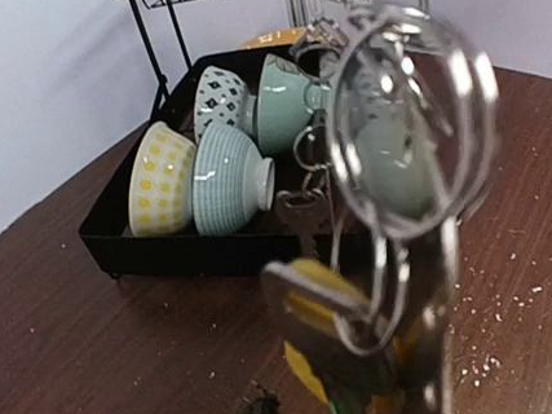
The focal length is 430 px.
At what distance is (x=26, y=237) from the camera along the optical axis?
0.527 metres

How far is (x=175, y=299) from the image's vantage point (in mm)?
400

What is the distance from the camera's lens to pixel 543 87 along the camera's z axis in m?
0.547

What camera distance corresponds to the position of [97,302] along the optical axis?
16.42 inches

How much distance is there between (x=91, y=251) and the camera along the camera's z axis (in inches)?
15.27

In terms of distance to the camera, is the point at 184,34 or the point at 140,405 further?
the point at 184,34

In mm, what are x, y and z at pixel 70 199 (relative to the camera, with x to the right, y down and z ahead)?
(-290, -8, 570)

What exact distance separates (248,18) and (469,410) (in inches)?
29.74

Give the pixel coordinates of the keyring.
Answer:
(472,109)

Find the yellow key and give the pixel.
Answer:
(317, 303)

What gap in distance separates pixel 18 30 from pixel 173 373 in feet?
1.572

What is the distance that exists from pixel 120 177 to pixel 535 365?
0.431 m

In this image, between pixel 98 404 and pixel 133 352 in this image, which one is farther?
pixel 133 352

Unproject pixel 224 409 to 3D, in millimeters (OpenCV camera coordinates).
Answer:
(-42, 153, 307)

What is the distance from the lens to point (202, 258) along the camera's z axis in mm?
363

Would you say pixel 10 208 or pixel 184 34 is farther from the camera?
pixel 184 34

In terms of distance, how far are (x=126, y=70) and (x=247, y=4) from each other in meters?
0.284

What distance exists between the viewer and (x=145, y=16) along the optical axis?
625mm

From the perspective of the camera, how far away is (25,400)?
1.114ft
